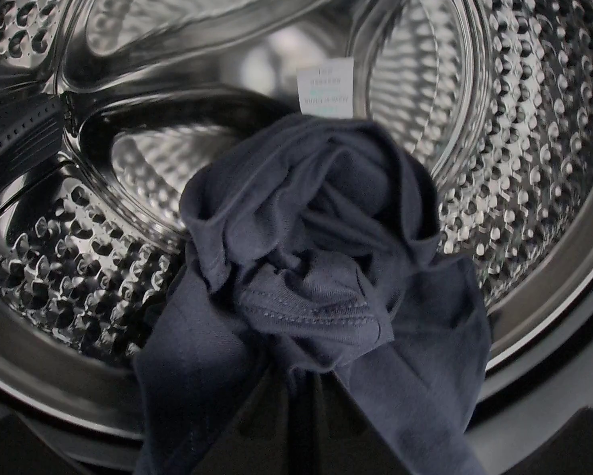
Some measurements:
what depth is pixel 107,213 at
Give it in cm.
~19.4 cm
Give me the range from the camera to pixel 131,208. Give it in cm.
~21.6 cm
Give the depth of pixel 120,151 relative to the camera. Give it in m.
~0.182 m
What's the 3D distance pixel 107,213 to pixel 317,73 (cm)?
~27.1 cm
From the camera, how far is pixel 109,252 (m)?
~0.178 m
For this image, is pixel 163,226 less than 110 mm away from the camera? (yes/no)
No
